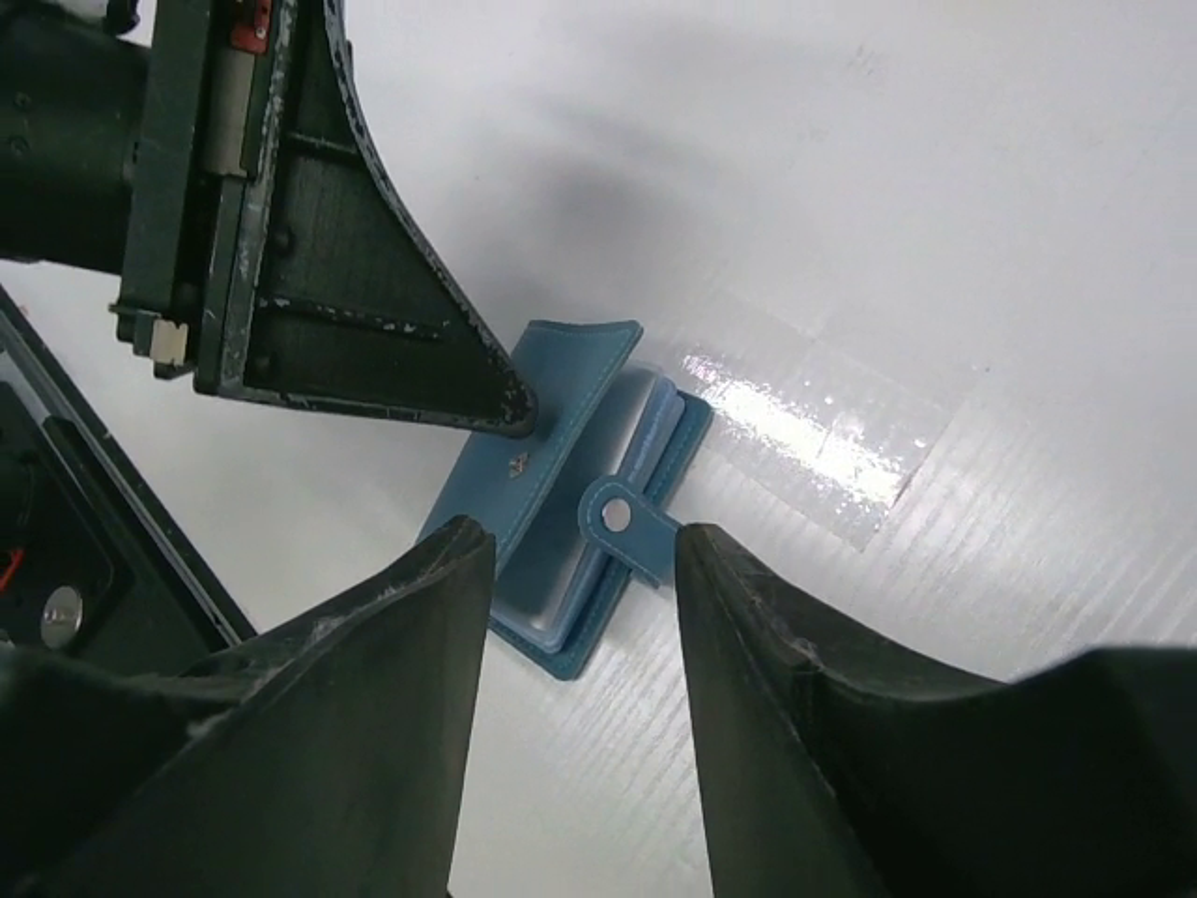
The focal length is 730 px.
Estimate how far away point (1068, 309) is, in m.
0.21
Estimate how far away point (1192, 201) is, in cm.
20.3
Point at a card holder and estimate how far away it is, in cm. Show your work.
Location: (618, 421)
Edges: (502, 634), (641, 365)
Size in the image = √((641 - 502)² + (634 - 365)²) = 303 px
Actual size ≈ 9.8 cm
Depth = focal length · actual size / size in the image = 730 · 9.8 / 303 = 23.6 cm
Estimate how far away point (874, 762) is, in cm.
4.9
